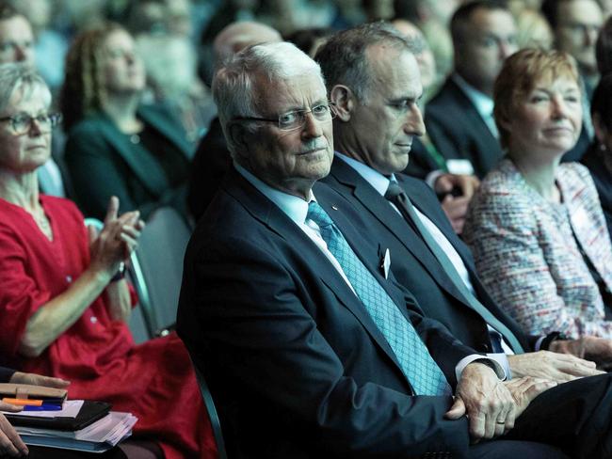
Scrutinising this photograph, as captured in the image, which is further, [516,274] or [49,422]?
[516,274]

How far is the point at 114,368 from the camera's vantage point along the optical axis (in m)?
6.01

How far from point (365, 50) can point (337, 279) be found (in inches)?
52.2

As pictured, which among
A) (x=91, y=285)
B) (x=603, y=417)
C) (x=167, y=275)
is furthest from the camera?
(x=167, y=275)

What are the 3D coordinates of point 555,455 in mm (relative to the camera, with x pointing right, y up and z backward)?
(554, -501, -4855)

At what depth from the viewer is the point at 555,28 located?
12.7 meters

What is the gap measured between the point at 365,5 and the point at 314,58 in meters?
11.3

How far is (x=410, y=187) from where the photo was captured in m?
6.57

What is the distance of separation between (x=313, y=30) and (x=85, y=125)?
114cm

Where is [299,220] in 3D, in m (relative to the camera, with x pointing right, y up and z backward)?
(-0.01, 0.02, -5.08)

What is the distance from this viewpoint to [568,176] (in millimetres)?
7117

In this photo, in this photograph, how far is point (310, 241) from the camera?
195 inches

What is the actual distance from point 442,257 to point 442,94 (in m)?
4.22

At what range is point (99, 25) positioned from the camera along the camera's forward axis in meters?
10.3

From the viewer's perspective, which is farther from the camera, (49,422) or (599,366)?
(599,366)

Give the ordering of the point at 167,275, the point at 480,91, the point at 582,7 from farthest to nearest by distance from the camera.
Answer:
the point at 582,7, the point at 480,91, the point at 167,275

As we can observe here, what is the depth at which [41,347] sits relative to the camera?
579 centimetres

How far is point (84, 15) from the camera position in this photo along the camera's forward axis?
15.6 metres

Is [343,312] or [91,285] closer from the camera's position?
[343,312]

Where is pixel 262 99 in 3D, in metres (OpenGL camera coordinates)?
(-0.10, 0.30, -4.96)

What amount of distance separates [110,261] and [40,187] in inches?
81.6

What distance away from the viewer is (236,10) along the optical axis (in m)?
16.5

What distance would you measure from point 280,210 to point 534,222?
1.74 metres
